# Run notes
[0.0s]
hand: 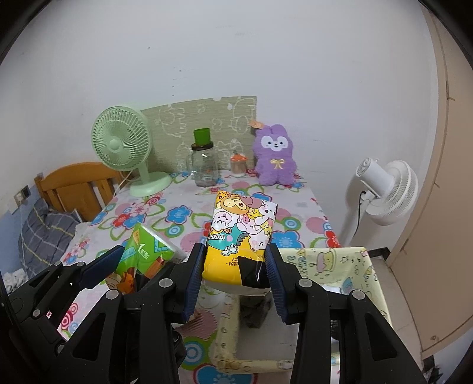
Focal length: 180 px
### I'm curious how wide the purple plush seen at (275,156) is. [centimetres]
12.7

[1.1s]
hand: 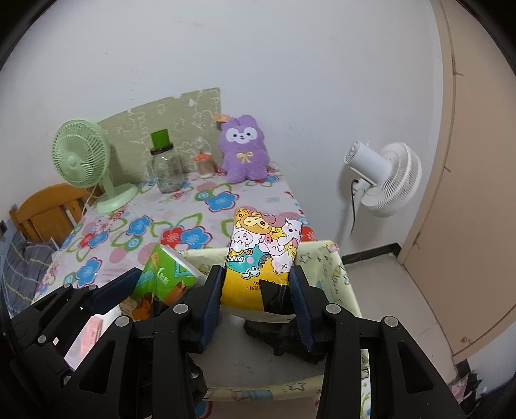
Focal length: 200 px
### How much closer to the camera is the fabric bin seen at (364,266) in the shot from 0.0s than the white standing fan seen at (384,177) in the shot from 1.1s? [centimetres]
35.0

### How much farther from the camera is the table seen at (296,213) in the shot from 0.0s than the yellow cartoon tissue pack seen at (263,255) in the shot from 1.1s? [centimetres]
33.3

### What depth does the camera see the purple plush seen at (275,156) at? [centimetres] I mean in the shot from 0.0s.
55.2

